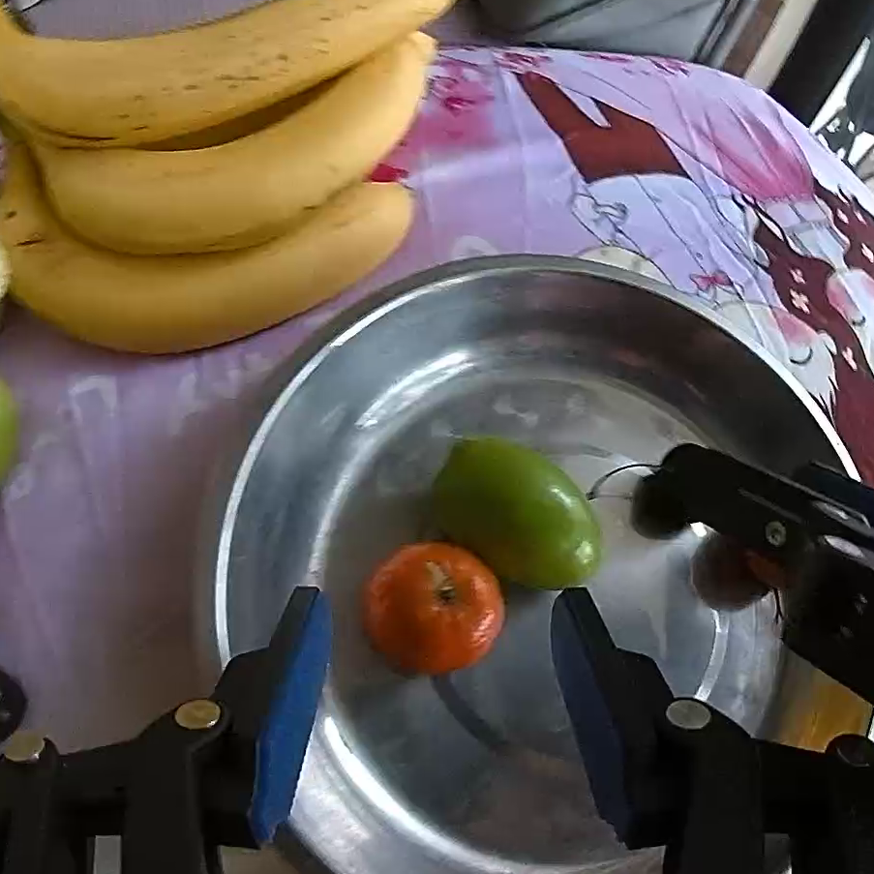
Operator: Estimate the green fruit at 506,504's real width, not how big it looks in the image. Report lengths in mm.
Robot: about 34 mm
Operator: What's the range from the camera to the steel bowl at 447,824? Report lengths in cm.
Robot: about 15.0 cm
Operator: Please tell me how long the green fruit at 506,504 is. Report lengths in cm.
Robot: about 5.5 cm
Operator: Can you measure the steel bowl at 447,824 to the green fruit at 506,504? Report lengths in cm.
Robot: about 9.7 cm
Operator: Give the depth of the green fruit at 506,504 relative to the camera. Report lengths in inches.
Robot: about 6.4 in
